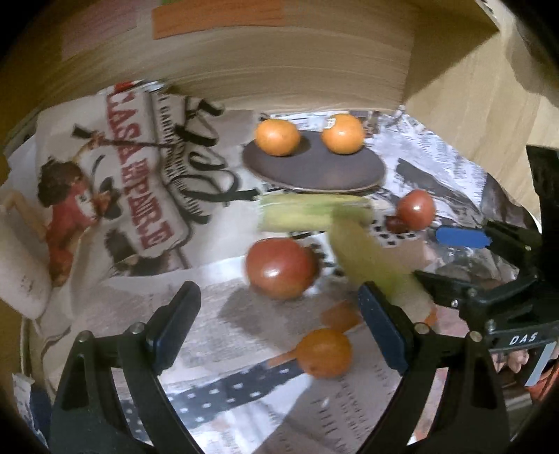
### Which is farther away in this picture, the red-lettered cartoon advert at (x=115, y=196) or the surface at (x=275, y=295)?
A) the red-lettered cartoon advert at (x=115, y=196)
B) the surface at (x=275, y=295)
A)

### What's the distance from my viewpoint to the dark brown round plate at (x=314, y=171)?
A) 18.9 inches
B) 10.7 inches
B)

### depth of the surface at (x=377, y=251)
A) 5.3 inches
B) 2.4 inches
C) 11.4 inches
A)

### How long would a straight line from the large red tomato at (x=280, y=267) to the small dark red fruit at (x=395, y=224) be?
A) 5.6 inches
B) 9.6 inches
A)

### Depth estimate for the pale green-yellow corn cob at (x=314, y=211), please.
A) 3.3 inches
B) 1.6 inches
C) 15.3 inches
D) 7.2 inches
D)

